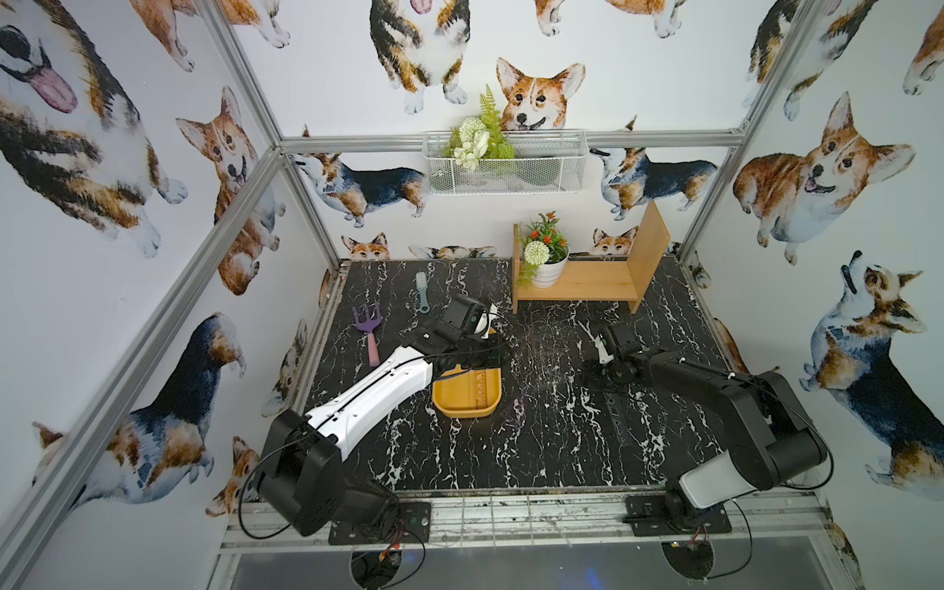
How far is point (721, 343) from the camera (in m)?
1.083
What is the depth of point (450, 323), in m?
0.639
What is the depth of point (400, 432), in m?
0.874
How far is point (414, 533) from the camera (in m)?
0.737
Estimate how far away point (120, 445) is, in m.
0.538
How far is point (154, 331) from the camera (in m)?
0.566
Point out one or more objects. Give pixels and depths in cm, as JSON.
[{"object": "white potted plant", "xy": [548, 273], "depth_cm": 98.8}, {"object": "wooden shelf", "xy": [582, 280], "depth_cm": 107.9}, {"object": "purple pink garden fork", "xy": [369, 322], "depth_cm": 108.1}, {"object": "green fern white flowers", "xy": [476, 139], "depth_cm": 80.2}, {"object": "teal cleaning brush", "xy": [421, 279], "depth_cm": 117.9}]
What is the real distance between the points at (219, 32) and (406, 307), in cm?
74.0
